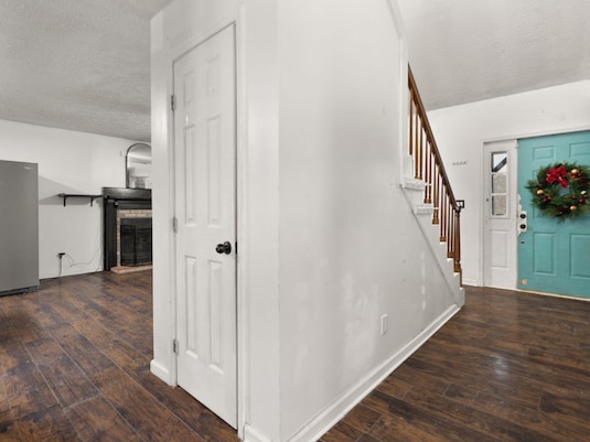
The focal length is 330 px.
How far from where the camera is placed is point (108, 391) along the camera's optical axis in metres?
1.94

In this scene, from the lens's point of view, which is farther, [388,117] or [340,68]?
[388,117]

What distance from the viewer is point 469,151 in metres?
4.57

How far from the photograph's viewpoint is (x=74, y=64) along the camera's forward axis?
3.03m

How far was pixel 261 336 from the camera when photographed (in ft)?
4.77

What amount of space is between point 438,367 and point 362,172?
144 cm

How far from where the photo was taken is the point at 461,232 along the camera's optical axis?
15.2 ft

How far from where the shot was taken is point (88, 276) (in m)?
5.45

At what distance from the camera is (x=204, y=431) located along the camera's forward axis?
1592mm

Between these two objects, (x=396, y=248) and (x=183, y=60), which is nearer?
(x=183, y=60)

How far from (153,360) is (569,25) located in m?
4.29

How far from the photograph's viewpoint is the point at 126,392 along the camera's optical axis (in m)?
1.94

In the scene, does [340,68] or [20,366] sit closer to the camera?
[340,68]

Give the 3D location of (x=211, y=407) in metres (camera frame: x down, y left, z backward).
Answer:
(0.99, 0.45, -1.75)

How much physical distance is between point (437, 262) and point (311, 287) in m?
1.83

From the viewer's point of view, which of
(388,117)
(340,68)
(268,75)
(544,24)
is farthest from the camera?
(544,24)

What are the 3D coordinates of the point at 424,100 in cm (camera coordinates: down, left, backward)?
(-164, -176, -454)

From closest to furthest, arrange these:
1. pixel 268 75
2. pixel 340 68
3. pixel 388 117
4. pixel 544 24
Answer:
pixel 268 75 → pixel 340 68 → pixel 388 117 → pixel 544 24

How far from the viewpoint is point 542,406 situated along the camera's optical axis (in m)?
1.81

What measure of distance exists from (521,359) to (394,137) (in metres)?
1.80

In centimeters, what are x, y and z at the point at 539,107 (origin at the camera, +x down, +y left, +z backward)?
(-138, -297, -406)

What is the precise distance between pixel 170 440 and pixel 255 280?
86 cm

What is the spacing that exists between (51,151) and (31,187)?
109cm
